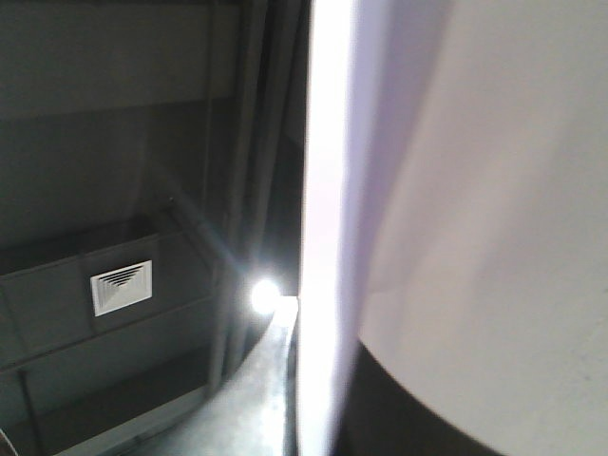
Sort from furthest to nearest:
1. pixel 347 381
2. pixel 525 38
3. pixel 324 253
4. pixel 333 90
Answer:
pixel 525 38 > pixel 333 90 > pixel 324 253 > pixel 347 381

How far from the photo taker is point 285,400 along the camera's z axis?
72mm

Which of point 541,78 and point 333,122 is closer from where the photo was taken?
point 333,122

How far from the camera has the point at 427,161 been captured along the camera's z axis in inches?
14.42

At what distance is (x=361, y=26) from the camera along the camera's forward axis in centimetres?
24.7

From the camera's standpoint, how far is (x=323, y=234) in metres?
0.110

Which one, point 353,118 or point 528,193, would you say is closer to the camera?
point 353,118

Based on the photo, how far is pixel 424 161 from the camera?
14.51 inches

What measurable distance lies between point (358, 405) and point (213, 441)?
2.2 cm

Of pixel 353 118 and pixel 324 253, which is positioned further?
pixel 353 118

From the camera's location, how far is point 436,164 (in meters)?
0.363

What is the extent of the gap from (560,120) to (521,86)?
0.102ft

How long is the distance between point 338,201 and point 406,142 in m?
0.257

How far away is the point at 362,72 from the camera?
23.2 centimetres

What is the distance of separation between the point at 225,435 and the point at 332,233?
62 mm

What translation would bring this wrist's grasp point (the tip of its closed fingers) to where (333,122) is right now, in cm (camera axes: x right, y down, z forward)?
(0.9, -5.6, 1.4)

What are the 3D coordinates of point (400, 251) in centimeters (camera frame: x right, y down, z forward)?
(8.8, 3.6, 43.0)

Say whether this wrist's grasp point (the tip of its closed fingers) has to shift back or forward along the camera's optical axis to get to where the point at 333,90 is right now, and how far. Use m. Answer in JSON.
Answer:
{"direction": "forward", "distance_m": 0.047}

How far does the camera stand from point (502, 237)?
0.350m

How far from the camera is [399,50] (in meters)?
0.316

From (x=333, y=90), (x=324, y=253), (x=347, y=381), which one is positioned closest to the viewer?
(x=347, y=381)

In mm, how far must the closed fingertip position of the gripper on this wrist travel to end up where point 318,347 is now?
31

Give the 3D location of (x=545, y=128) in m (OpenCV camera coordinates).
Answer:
(0.147, -0.051, 0.288)

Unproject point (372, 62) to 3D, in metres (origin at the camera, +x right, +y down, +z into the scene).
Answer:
(0.041, -0.090, 0.281)

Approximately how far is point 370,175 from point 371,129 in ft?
0.117

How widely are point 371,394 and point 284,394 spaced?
14 mm
